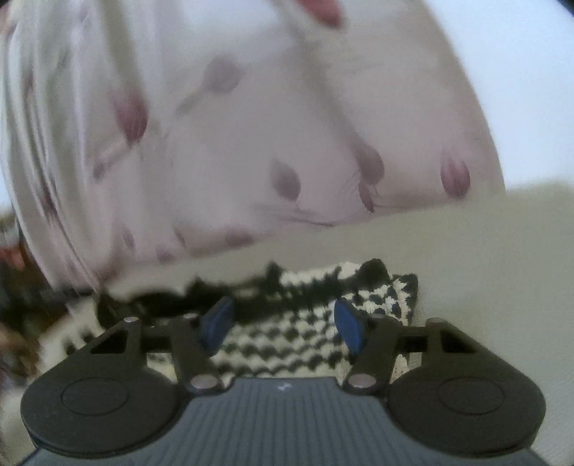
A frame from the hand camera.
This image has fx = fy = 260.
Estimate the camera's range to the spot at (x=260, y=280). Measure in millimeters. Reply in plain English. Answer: The camera sees the spot at (x=260, y=280) at a depth of 382 mm.
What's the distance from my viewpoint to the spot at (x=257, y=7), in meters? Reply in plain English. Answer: The spot at (x=257, y=7) lies at roughly 0.336 m from the camera.
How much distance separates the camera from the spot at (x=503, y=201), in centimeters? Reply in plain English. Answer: The z-distance from the camera to the spot at (x=503, y=201) is 31.5 cm.
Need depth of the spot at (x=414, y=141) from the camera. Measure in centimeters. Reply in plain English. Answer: The spot at (x=414, y=141) has a depth from the camera of 36.6 cm.
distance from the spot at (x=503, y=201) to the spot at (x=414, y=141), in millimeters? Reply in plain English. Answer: Going straight from the spot at (x=503, y=201) to the spot at (x=414, y=141) covers 179 mm.
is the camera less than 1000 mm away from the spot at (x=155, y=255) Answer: Yep
